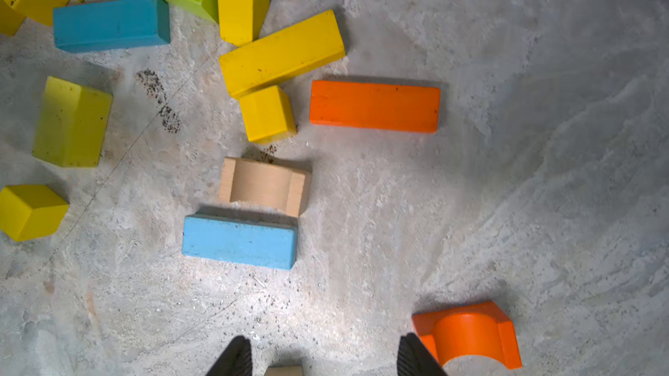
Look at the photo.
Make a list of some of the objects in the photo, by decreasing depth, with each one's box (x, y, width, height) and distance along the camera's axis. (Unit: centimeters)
light blue block: [182, 215, 115, 55]; 22.3 cm
yellow block: [32, 77, 81, 90]; 21.6 cm
natural wooden block: [218, 158, 94, 59]; 21.5 cm
yellow block: [219, 10, 126, 88]; 21.1 cm
orange rectangular block: [309, 80, 131, 53]; 20.5 cm
orange arch block: [412, 301, 110, 68]; 20.2 cm
yellow block: [239, 86, 58, 59]; 20.1 cm

